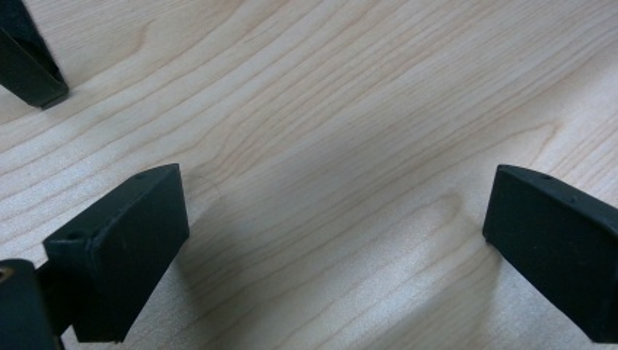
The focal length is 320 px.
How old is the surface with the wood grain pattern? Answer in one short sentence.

I can't tell its age from the photo.

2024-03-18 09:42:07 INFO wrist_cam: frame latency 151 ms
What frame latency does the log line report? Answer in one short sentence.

The log reports a frame latency of 151 ms.

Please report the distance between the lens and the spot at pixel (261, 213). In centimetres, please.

Approx. 9.8cm.

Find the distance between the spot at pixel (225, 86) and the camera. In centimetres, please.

Approx. 11.9cm.

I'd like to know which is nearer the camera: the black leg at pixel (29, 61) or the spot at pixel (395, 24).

The black leg at pixel (29, 61).

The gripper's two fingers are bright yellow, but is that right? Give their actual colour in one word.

Black

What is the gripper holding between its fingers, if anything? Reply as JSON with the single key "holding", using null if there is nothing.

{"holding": null}

